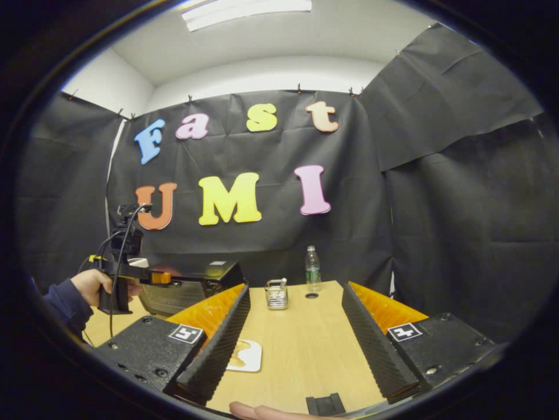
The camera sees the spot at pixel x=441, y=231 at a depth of 55.5 centimeters.
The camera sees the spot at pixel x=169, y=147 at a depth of 111.0 centimeters.
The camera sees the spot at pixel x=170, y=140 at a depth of 112.5 centimeters.
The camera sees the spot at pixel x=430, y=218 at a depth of 62.3 centimeters.
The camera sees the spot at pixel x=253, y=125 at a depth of 115.0 centimeters.
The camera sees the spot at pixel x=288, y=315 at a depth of 52.9 centimeters.
